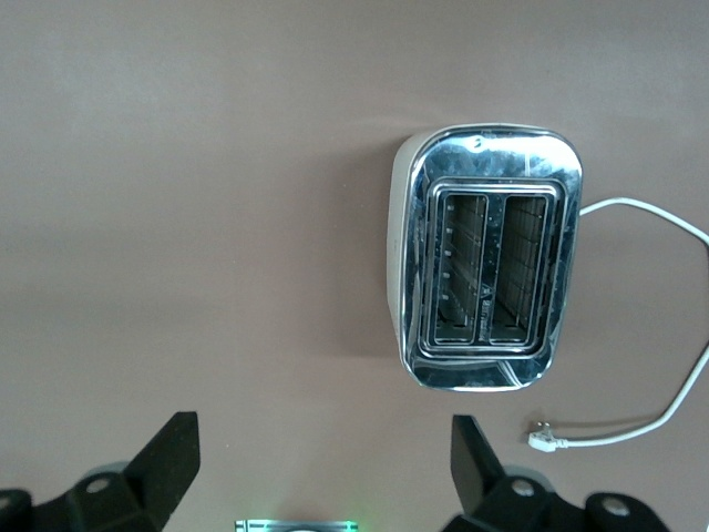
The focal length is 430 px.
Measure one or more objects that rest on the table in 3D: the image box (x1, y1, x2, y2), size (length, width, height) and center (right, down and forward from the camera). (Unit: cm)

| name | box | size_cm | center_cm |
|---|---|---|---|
| silver toaster | [387, 124, 582, 391] | [24.0, 15.5, 18.2] | [11.4, -2.2, 46.4] |

